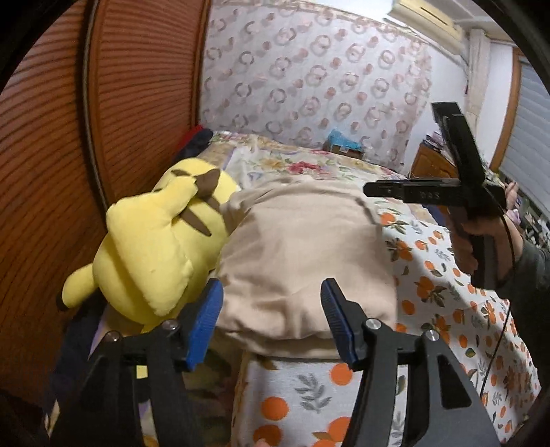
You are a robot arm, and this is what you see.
Q1. Report the depth value at the beige cloth at (x=303, y=254). Reply in plain English.
A1. In this image, the depth of the beige cloth at (x=303, y=254) is roughly 18.7 cm.

Q2. depth of pixel (x=387, y=88)
Reply in plain English.
A2. Seen from the camera, pixel (x=387, y=88) lies at a depth of 145.5 cm.

Q3. Could you estimate how much farther the orange-print sheet at (x=447, y=296) is from the camera than pixel (x=421, y=320)? Reply in plain English.
A3. The difference in camera distance, the orange-print sheet at (x=447, y=296) minus pixel (x=421, y=320), is 2.7 cm.

Q4. Can you tell how far pixel (x=336, y=63) is from the camera? Reply in plain English.
A4. Judging by eye, pixel (x=336, y=63) is 139.6 cm from the camera.

Q5. Tell me the distance between the camera and the yellow plush toy at (x=155, y=248). Reply in plain English.
A5. In camera coordinates, the yellow plush toy at (x=155, y=248) has a depth of 27.6 cm.

